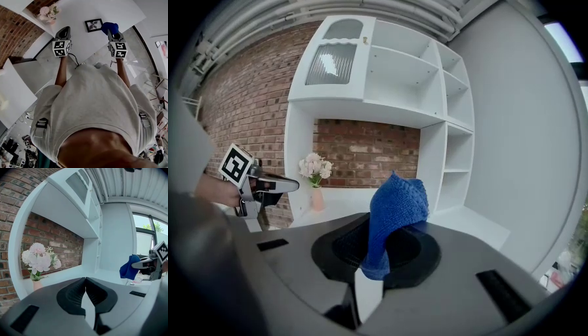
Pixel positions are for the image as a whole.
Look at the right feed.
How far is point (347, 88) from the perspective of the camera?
0.30 m

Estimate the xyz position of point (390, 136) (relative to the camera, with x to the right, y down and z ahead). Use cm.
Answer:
(8.3, -21.0, 69.7)

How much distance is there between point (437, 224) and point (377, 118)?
63.7 centimetres

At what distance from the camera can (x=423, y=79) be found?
501 mm

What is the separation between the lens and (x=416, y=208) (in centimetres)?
7.2

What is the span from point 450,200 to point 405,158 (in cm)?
46.8

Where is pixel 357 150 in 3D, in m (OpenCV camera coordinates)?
(-0.154, -0.101, 0.663)

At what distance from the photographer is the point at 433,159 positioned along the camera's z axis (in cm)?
52.5

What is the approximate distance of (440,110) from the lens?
0.43 m

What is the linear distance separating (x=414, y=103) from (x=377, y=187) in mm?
671

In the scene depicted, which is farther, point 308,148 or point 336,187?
point 336,187

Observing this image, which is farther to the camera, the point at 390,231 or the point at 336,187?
the point at 336,187

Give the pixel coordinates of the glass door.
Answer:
[331, 64]

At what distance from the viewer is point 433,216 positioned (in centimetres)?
46.9

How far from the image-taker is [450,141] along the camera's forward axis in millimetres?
666

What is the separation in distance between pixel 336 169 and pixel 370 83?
2.021 ft

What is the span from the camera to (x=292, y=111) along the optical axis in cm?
29.3

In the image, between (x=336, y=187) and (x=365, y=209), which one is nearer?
(x=365, y=209)
